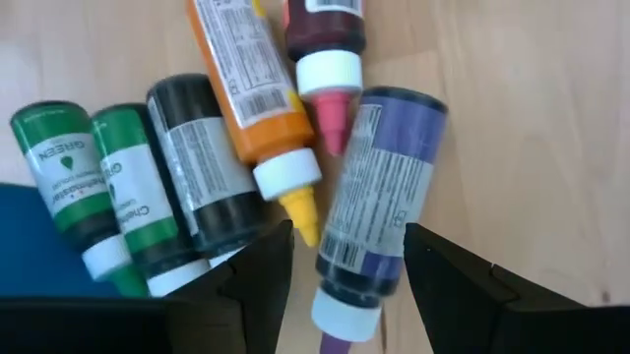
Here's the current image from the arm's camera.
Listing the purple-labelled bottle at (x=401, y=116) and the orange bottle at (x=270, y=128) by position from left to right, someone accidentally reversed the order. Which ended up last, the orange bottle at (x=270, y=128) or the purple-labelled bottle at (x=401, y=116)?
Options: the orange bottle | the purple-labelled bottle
the orange bottle
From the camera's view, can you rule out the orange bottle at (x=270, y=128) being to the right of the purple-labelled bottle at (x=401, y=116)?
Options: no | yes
yes
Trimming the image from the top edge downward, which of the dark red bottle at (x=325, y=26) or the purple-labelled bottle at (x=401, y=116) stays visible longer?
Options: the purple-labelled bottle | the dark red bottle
the purple-labelled bottle
